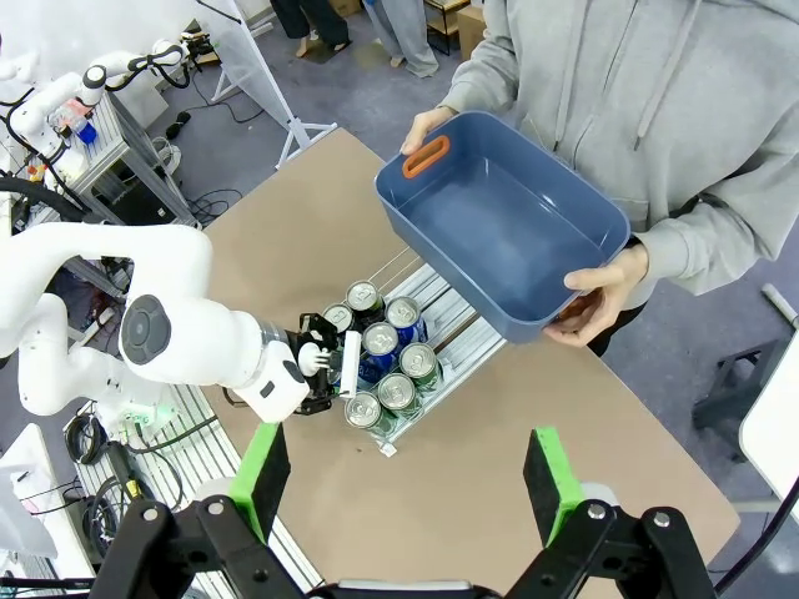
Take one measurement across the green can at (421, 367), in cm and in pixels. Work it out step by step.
Real size ≈ 4.9 cm
Endpoints: (409, 377), (436, 355)
Size in the image = √((436 - 409)² + (377 - 355)²) = 35 px
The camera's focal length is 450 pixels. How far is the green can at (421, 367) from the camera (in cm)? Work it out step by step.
Depth = focal length · real size / size in the image = 450 · 4.9 / 35 = 63.0 cm
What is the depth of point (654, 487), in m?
0.618
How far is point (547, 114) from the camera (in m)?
0.576
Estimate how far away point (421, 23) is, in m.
1.961
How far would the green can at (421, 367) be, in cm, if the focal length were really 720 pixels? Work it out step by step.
Depth = focal length · real size / size in the image = 720 · 4.9 / 35 = 100.8 cm
